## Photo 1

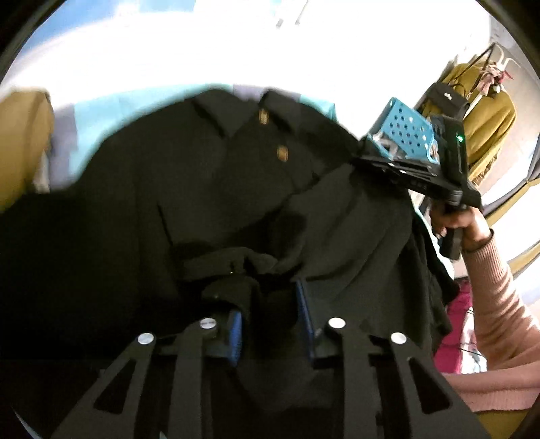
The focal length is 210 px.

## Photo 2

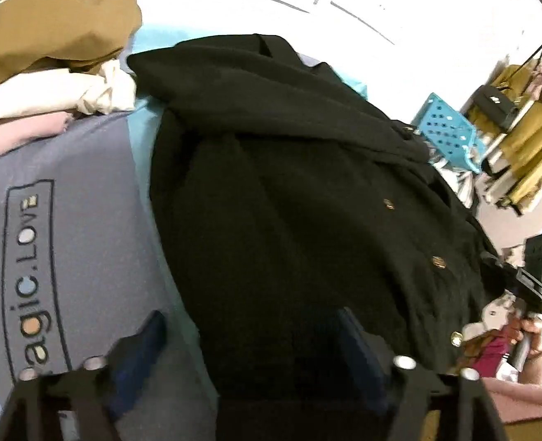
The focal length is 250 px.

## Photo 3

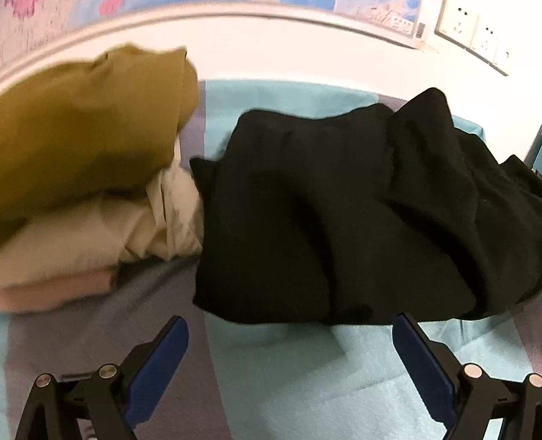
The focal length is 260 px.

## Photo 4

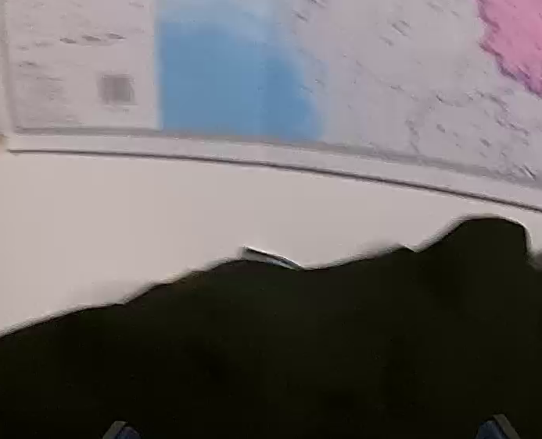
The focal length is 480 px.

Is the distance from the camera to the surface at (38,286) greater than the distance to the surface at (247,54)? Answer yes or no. Yes
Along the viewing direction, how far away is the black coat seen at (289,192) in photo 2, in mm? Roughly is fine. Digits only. 171
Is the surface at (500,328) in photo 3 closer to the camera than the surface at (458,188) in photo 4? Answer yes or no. Yes
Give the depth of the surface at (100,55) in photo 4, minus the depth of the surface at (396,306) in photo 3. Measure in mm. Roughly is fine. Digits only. 176
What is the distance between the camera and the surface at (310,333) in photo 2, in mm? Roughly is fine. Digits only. 112
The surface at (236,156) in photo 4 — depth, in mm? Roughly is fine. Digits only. 316
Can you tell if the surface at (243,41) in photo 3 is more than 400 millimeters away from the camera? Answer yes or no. No
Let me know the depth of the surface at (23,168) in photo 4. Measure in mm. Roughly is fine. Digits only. 369
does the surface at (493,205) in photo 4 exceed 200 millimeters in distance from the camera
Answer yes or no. Yes
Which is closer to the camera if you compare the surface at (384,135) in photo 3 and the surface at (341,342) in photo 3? surface at (341,342) in photo 3
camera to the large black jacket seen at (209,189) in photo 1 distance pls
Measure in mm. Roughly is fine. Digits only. 179
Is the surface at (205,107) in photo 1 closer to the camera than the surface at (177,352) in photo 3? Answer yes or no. No
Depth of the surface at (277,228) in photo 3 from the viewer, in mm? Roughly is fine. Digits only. 150
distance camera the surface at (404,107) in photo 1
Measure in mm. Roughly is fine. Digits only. 579
